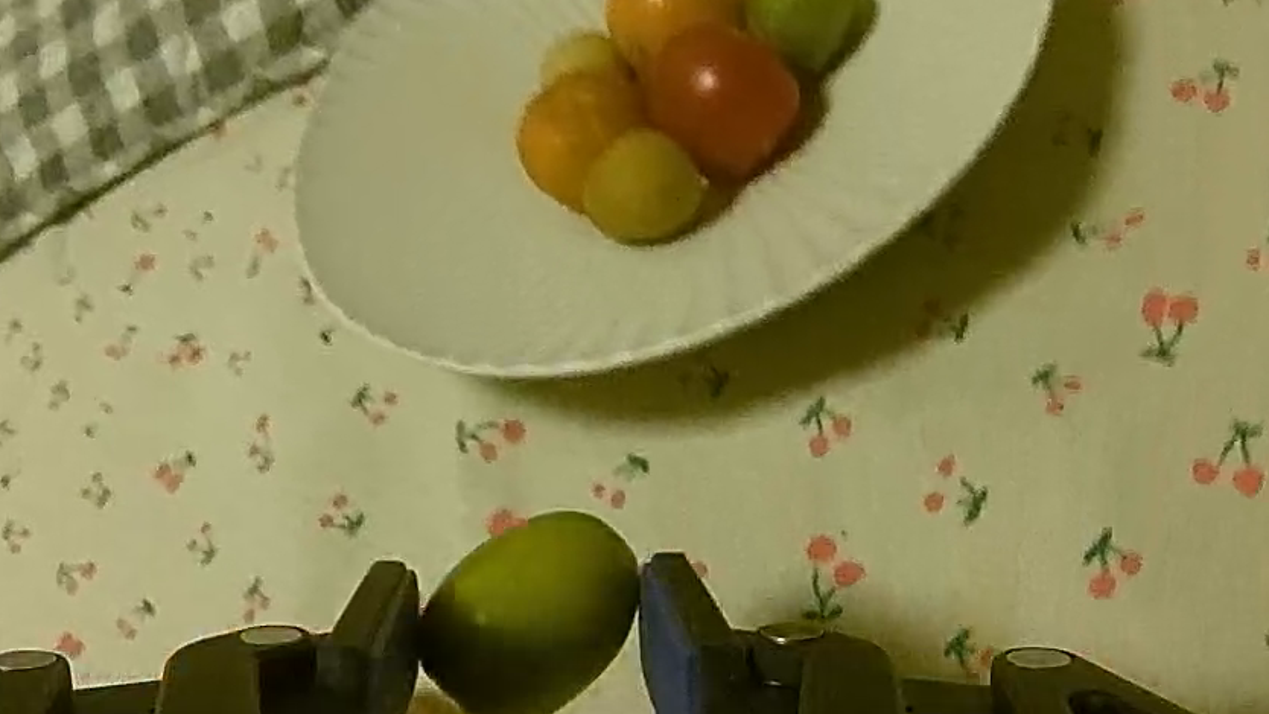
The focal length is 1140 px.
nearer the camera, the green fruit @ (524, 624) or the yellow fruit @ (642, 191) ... green fruit
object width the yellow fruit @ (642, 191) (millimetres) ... 27
